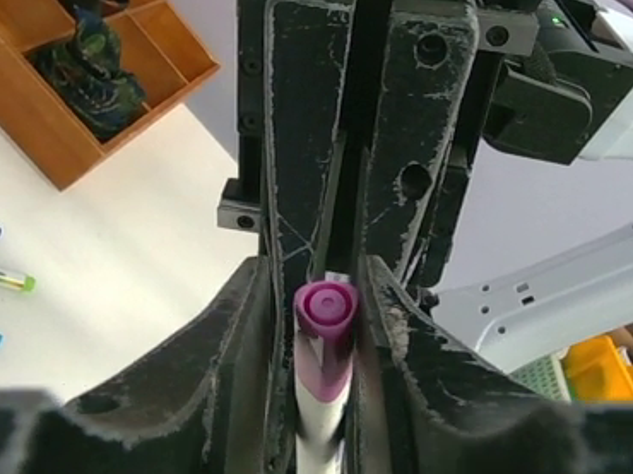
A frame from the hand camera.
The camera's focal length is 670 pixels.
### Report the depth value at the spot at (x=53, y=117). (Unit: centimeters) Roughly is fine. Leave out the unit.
45

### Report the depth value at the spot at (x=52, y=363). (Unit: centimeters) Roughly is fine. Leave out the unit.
40

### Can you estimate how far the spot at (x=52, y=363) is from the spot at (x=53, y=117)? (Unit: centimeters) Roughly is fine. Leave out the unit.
16

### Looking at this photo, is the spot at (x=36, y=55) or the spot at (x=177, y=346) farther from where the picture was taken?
spot at (x=36, y=55)

